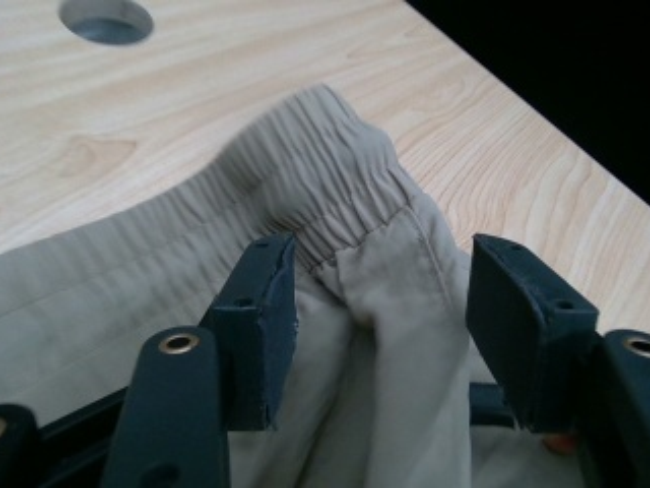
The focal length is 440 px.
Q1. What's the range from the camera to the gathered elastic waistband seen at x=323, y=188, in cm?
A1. Roughly 17.5 cm

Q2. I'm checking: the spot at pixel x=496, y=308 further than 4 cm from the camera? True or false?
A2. True

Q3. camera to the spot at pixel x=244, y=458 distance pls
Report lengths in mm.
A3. Roughly 157 mm

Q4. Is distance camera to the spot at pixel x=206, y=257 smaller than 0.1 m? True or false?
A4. False

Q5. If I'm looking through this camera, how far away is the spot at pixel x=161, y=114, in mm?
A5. Roughly 240 mm

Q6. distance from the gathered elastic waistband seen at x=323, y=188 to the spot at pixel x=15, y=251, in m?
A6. Roughly 0.124 m

